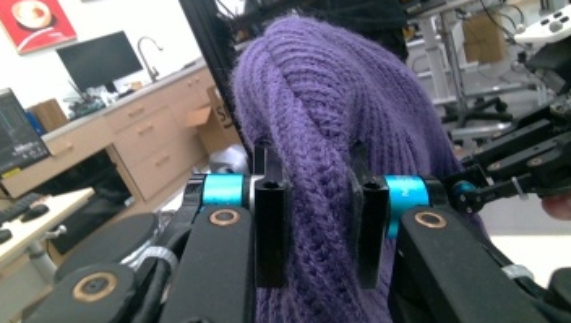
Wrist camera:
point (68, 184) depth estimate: 2.2 m
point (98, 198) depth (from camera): 2.4 m
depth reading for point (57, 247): 2.1 m
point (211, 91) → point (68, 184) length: 1.2 m
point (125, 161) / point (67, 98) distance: 0.7 m
